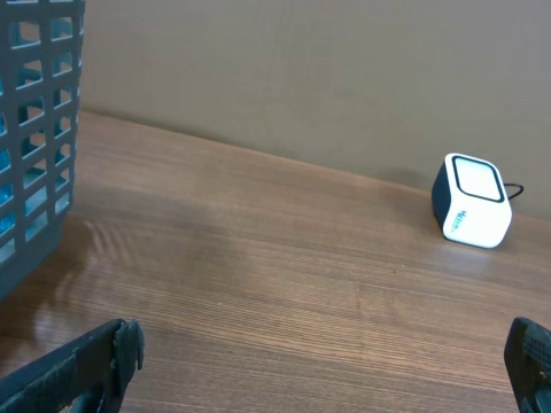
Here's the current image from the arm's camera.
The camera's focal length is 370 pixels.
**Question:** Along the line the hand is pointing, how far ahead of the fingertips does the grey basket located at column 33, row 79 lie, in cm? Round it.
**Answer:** 18

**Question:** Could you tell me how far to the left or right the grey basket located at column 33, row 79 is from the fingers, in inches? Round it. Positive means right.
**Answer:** -7

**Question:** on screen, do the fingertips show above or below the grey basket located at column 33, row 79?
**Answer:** below

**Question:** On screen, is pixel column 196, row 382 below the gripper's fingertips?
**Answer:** yes

